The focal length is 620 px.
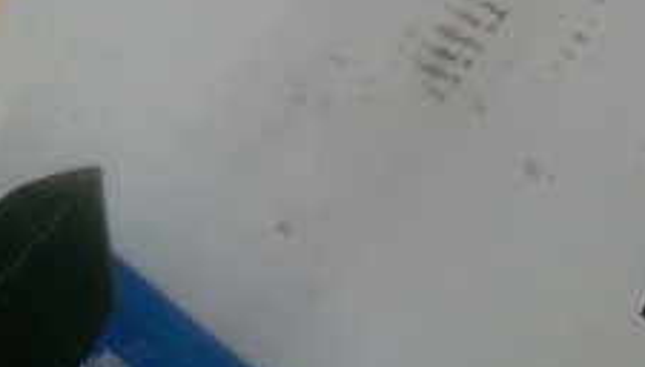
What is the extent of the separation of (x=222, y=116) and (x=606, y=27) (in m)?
0.222

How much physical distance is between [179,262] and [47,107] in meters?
0.136

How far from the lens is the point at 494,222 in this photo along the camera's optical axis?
34.4 cm

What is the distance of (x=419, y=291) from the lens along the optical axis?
353 mm

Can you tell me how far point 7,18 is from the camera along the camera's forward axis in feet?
1.348

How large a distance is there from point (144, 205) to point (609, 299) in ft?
0.900

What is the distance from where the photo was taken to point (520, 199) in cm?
34.1

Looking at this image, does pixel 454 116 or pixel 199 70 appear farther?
pixel 199 70

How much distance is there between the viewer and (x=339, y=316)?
363 millimetres

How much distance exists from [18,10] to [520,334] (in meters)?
0.374

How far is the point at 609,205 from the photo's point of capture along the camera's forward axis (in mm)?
331

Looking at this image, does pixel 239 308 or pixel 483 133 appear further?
pixel 239 308

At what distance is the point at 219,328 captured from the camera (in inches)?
14.93

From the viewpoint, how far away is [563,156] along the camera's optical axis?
0.336 m

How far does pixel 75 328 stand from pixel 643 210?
31.5 cm

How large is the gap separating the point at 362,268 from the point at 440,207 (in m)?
0.056

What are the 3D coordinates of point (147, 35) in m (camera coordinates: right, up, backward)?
(-0.110, 0.093, -0.388)

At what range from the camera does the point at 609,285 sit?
332 millimetres

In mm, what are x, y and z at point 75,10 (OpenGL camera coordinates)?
(-159, 112, -399)

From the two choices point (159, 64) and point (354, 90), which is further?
point (159, 64)

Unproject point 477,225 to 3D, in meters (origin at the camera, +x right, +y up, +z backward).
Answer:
(0.086, -0.023, -0.346)
